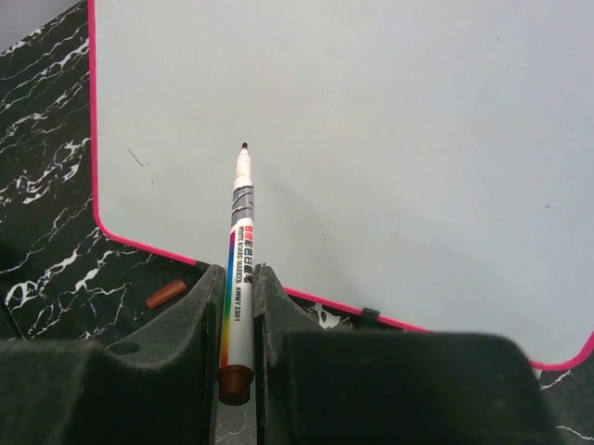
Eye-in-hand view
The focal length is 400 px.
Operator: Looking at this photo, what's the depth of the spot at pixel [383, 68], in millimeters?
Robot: 264 mm.
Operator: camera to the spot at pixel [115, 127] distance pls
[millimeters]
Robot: 310 mm.
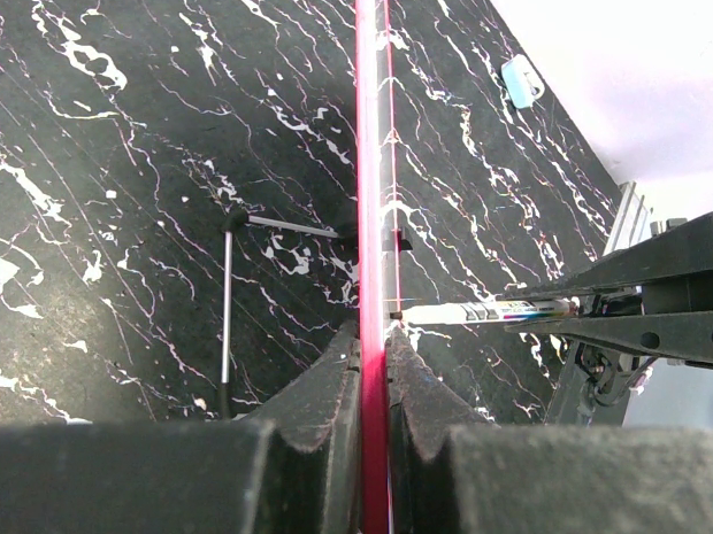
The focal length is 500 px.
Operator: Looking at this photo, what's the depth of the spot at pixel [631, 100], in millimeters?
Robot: 710 mm.
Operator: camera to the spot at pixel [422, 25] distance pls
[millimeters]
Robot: 590 mm.
